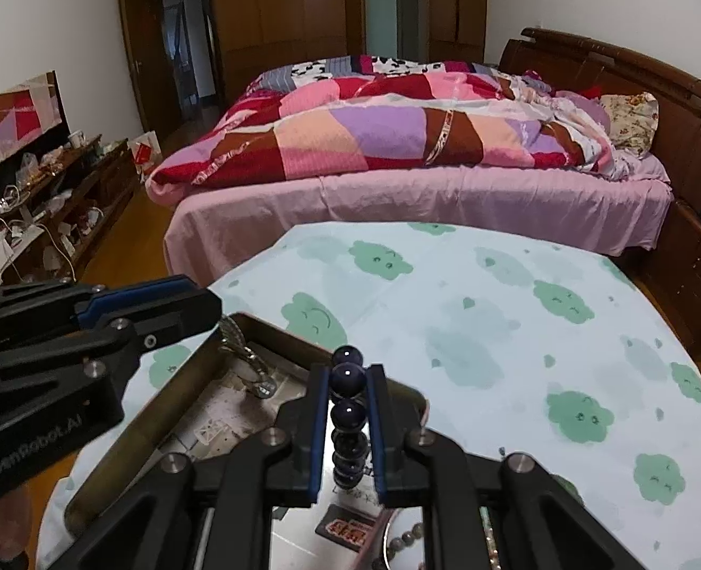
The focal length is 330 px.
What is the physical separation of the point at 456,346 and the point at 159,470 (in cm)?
23.3

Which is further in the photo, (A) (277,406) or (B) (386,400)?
(A) (277,406)

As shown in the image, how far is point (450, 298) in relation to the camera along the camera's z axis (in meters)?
0.284

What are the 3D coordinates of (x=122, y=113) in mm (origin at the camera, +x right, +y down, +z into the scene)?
(-2044, -1568, 2103)

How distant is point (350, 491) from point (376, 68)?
80.53 inches

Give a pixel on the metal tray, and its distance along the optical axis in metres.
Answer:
(151, 423), 0.167 metres

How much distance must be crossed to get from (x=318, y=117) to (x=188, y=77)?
4.115 metres

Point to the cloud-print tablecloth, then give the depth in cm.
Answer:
(513, 328), 25.8 cm

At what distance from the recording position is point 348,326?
267 mm

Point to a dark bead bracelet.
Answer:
[349, 416]

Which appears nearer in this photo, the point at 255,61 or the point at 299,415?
the point at 299,415

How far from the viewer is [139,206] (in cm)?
172.6

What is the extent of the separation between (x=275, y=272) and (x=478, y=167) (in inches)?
29.93

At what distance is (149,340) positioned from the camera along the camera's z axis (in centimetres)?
9.8

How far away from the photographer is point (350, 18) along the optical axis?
2.236m

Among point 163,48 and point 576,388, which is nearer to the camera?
point 576,388

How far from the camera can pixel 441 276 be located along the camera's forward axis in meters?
0.303

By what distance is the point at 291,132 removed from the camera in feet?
2.556

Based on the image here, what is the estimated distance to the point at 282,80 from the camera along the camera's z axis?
1404mm

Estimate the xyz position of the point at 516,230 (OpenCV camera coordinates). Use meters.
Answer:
(0.500, -0.164, 0.877)
